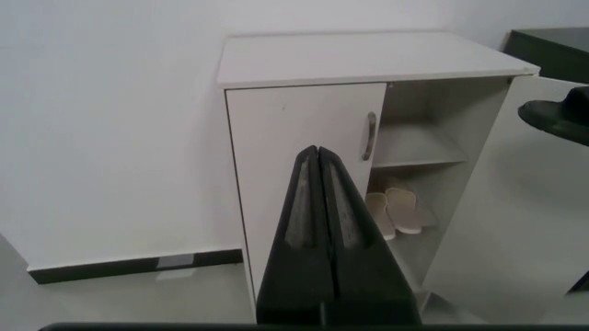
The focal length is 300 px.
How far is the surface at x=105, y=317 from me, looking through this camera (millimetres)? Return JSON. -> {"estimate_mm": 872}
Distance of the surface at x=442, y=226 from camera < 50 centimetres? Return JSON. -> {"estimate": false}
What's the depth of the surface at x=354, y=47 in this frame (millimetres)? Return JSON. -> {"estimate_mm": 560}
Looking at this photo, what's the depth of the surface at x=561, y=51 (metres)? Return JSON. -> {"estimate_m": 0.580}
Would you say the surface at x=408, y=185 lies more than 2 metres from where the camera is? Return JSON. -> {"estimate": false}
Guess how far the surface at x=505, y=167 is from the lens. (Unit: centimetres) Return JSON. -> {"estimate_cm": 56.3}
